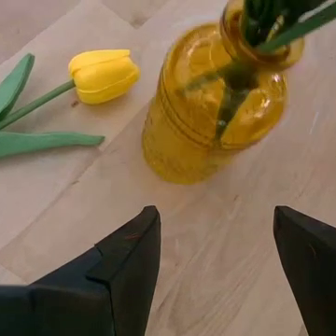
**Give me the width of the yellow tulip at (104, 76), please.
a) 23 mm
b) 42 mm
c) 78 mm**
b)

